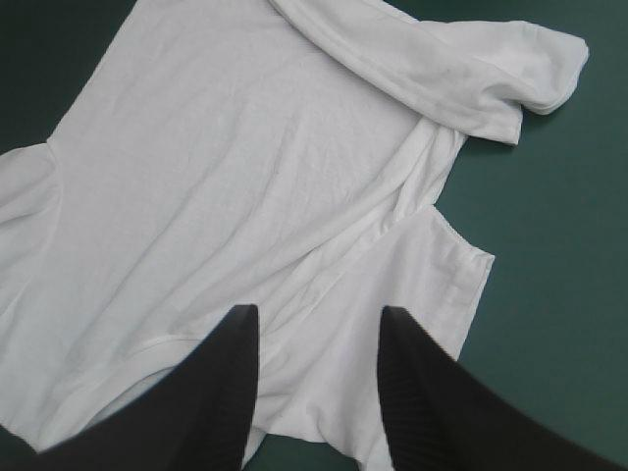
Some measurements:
how far is it point [593, 363] to the T-shirt at [226, 178]
If it isn't there, say missing. about 305 millimeters
How far from point [148, 223] is point [349, 238]? about 167 millimeters
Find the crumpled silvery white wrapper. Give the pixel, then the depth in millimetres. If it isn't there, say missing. missing
